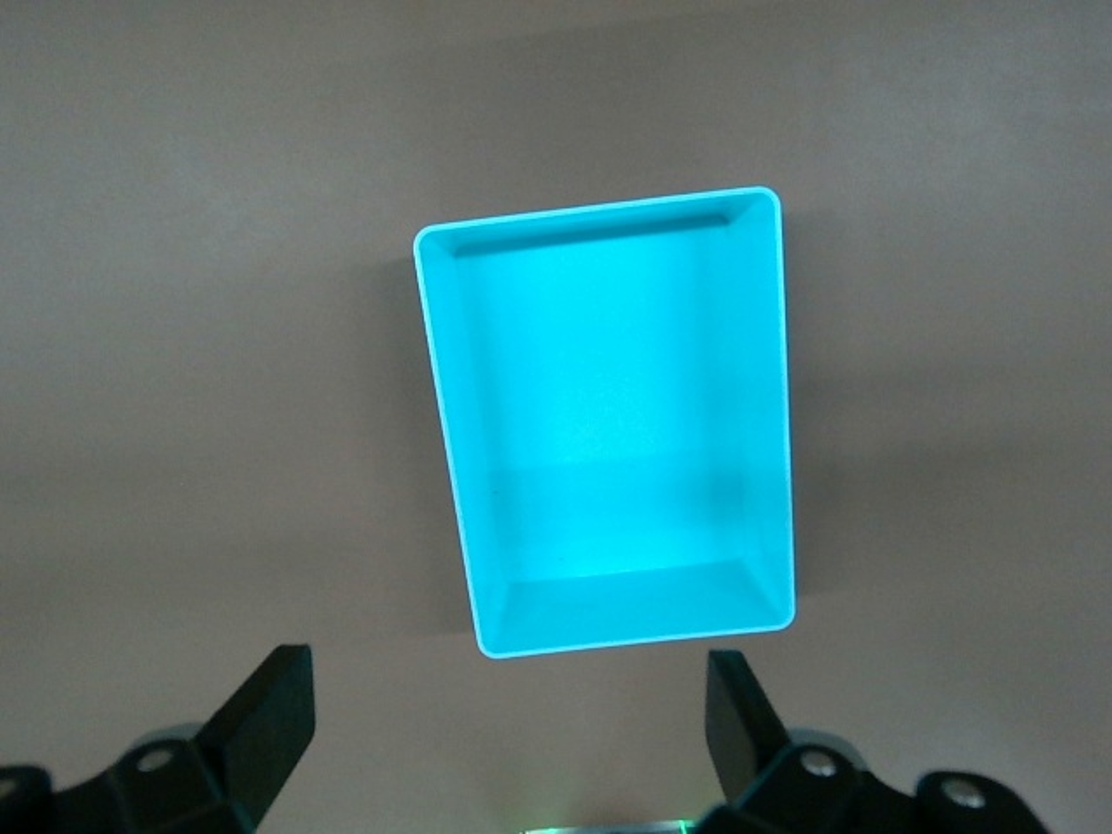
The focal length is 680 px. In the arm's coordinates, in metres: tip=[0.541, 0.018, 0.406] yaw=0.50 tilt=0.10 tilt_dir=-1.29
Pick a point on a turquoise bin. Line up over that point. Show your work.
Turquoise bin: at (608, 351)
Where the gripper would land: (552, 390)
Offset right in the image ≈ 0.047 m
Offset up in the image ≈ 0.031 m
Image right, in the arm's axes = (cos(yaw), sin(yaw)) = (cos(0.50), sin(0.50)) = (0.878, 0.479)
Image up, in the arm's axes = (-sin(yaw), cos(yaw)) = (-0.479, 0.878)
Move = offset right × image right + offset up × image up = 0.047 × (0.878, 0.479) + 0.031 × (-0.479, 0.878) = (0.026, 0.050) m
Goal = tip + move = (0.541, 0.018) + (0.026, 0.050) = (0.567, 0.068) m
Distance to move = √(0.026² + 0.050²) = 0.056 m
Lined up before the move (within 0.02 m)? 0.056 ≥ 0.02, so no
